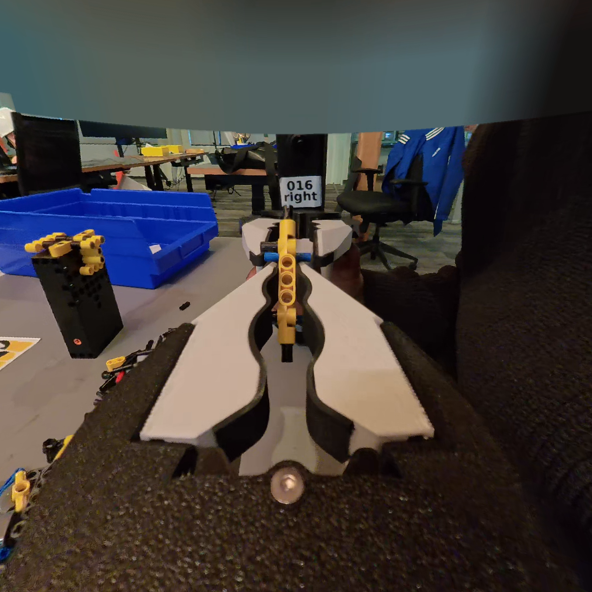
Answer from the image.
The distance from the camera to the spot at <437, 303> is 12.9 inches.
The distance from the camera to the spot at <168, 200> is 21.9 inches.
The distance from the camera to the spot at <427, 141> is 76.9 inches.
